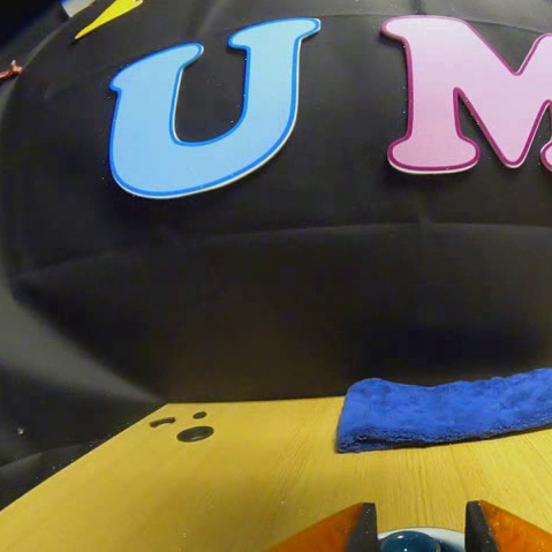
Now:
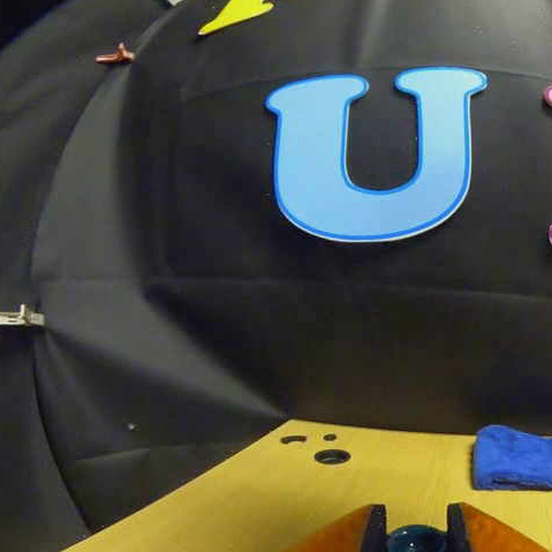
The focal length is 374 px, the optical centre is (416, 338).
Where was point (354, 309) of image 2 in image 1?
[193, 270]
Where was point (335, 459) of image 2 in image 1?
[198, 436]
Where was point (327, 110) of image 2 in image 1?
[162, 78]
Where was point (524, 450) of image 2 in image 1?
[399, 402]
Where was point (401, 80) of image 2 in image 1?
[235, 38]
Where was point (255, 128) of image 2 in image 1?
[99, 110]
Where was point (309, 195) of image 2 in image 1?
[139, 159]
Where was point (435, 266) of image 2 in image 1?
[266, 209]
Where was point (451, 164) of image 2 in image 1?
[277, 103]
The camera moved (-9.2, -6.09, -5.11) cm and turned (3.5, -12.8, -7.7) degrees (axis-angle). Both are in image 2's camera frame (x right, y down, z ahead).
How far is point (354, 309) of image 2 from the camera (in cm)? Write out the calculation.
Same point in image 1: (193, 270)
Lens distortion: too large to triangulate
Depth ≈ 55.2 cm
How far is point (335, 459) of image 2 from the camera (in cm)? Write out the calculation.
Same point in image 1: (198, 436)
Lens distortion: too large to triangulate
Depth ≈ 52.3 cm
